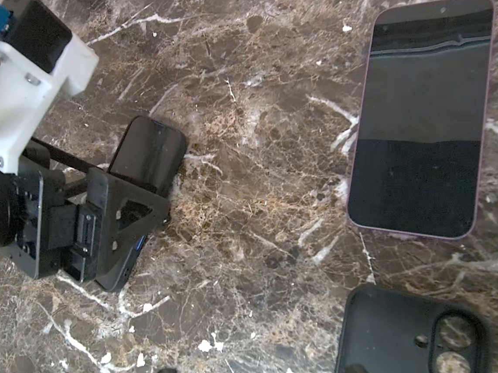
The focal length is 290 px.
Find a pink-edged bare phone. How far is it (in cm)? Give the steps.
Position in the image: (424, 118)
Endpoints: (408, 234), (432, 1)
Span in pixels = √((432 - 408)² + (234 - 1)²) = 234 px
True span ≈ 14.8 cm
Depth = focal length · true span / span in pixels = 290 · 14.8 / 234 = 18.3 cm
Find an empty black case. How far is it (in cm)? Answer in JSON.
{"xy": [400, 364], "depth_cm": 16.8}
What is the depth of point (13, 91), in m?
0.163
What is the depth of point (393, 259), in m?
0.183
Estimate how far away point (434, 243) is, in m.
0.176
